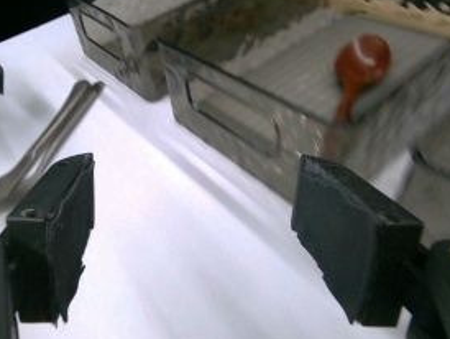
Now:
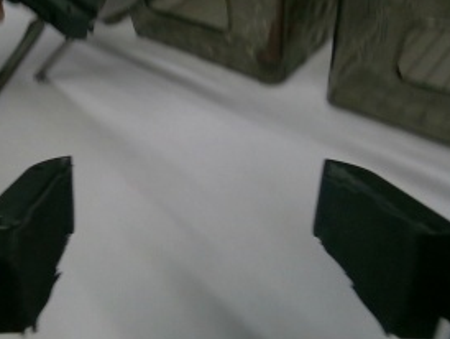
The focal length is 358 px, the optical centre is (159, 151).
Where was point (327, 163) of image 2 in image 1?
on the gripper
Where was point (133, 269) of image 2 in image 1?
out of view
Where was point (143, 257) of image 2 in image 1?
out of view
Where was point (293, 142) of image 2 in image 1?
[333, 306]
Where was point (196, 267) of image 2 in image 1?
out of view
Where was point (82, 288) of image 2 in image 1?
out of view
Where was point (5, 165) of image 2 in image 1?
hidden
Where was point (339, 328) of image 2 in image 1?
out of view
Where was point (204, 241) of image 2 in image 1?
out of view
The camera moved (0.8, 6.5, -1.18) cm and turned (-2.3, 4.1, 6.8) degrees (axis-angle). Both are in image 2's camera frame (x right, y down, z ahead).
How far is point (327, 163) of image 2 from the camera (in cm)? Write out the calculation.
Same point in image 1: it moves with the camera, so can't triangulate
Estimated depth ≈ 9.2 cm
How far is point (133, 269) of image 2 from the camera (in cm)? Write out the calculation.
Same point in image 1: out of view, so can't triangulate
Estimated depth ≈ 17.0 cm
